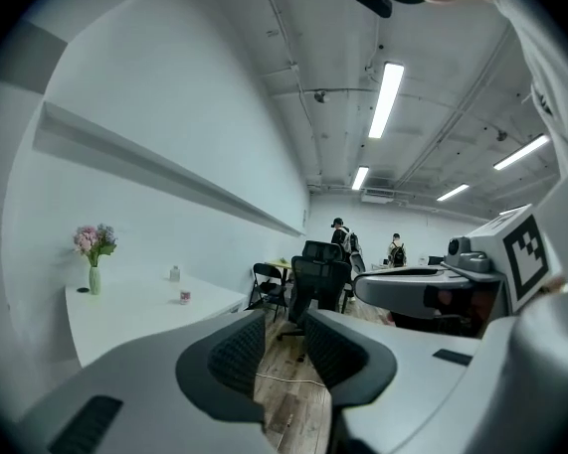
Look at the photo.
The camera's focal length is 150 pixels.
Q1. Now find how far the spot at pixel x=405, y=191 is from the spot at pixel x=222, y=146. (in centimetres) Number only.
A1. 489.7

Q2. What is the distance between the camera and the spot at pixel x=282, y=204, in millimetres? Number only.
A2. 2621

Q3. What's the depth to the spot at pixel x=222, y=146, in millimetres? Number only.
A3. 1150

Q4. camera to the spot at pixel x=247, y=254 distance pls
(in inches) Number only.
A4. 77.6

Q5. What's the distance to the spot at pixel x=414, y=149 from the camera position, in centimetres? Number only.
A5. 243.7

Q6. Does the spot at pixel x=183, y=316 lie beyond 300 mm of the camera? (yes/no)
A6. Yes.

